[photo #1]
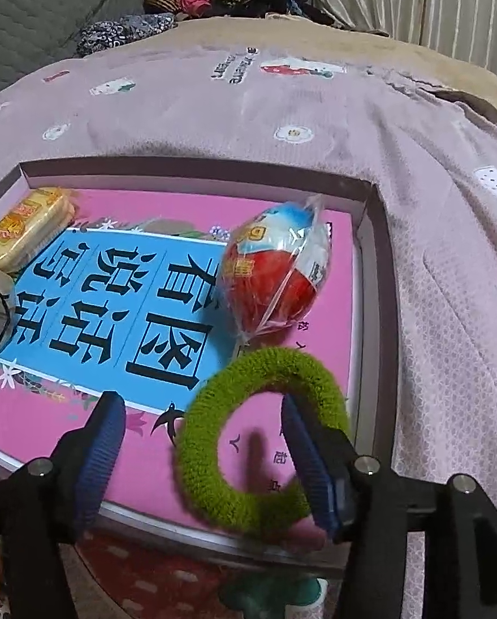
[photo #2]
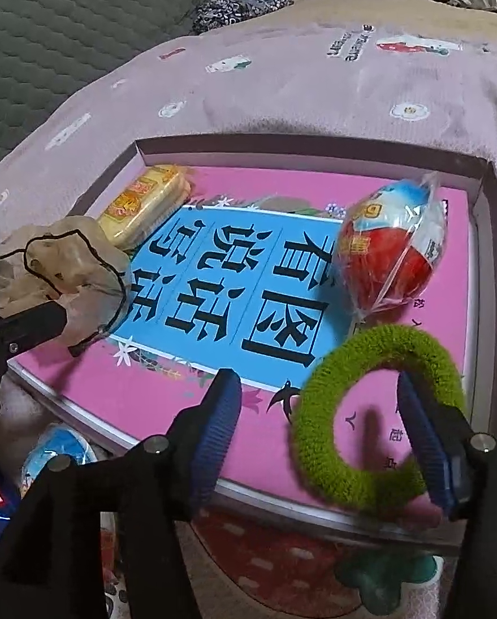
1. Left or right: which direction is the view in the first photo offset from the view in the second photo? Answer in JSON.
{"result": "right"}
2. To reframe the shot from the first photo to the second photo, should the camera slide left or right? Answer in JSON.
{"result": "left"}
